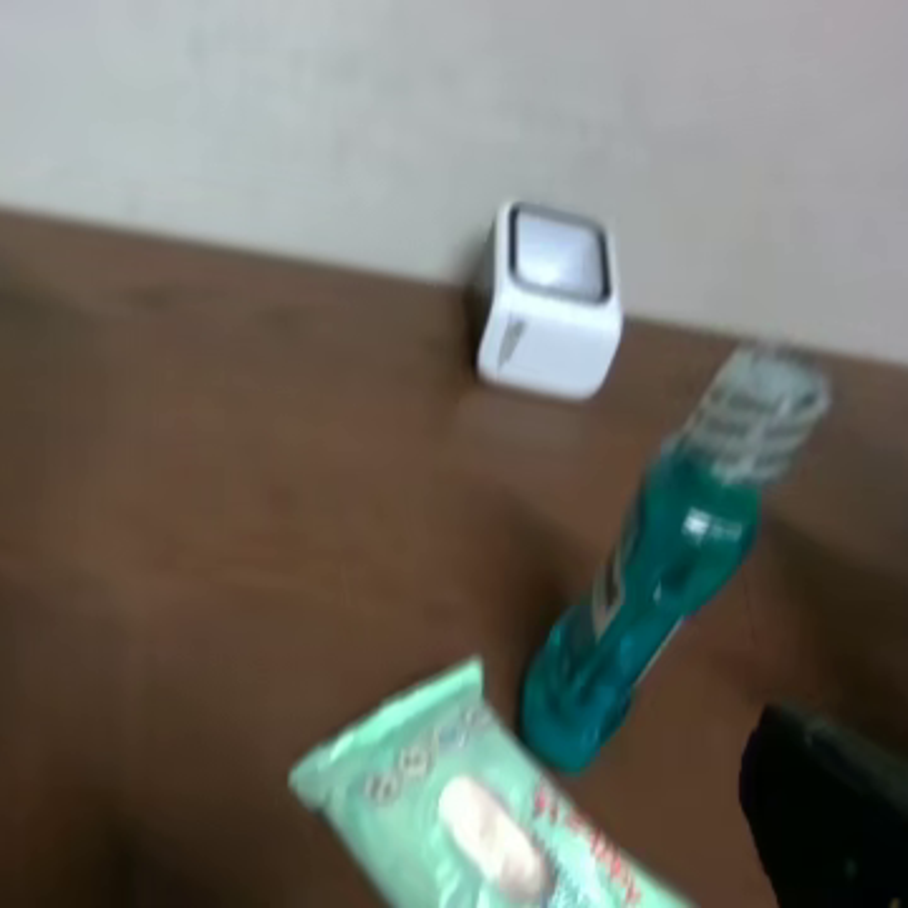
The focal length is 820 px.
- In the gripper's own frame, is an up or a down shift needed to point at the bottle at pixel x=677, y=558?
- The gripper should go down.
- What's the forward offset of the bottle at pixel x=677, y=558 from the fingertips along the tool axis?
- I'd say 15.4 centimeters.
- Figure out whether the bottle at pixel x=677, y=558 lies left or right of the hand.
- Right!
